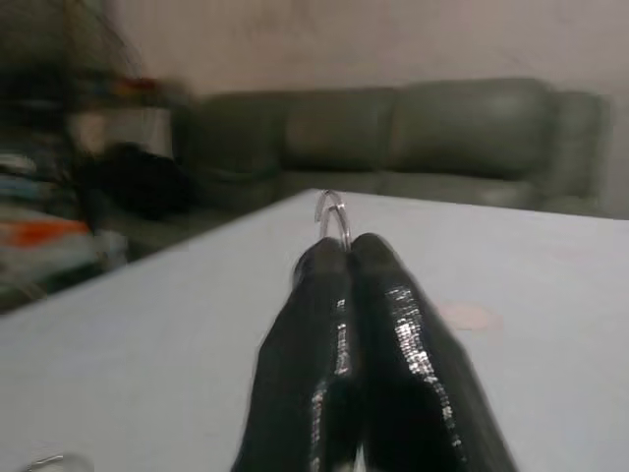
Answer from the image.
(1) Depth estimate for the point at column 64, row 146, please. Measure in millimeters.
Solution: I'd say 979 mm.
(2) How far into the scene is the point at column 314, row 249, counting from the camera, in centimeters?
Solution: It's roughly 9.3 cm from the lens.
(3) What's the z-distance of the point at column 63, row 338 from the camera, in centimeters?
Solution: Estimated at 34.9 cm.
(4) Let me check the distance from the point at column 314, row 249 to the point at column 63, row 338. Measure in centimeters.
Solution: Approximately 34.9 cm.
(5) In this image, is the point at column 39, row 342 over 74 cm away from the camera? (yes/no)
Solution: No.
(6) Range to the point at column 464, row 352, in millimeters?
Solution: Roughly 66 mm from the viewpoint.
